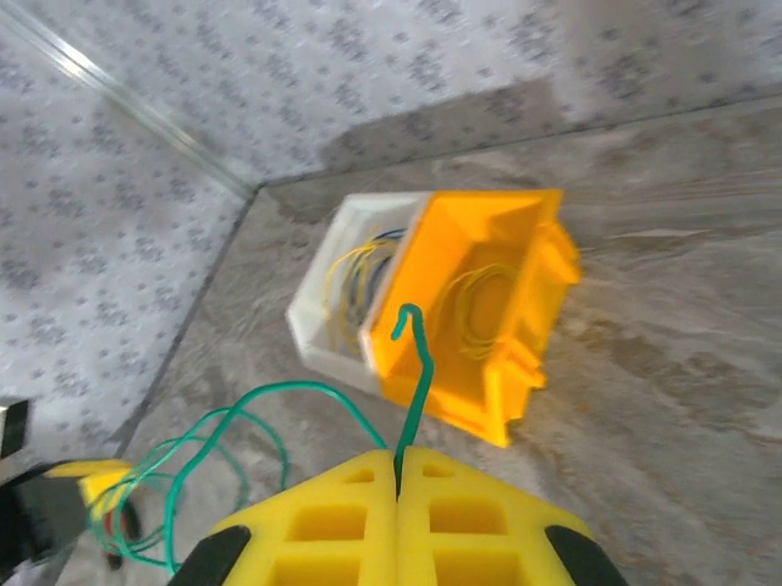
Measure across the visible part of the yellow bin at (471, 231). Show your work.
Real size ≈ 18.5 cm
Edge pixels: (431, 414), (526, 192)
Size in pixels = √((526 − 431)² + (414 − 192)²) = 241 px
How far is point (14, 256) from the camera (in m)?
0.647
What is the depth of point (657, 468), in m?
0.293
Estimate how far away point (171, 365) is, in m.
0.742
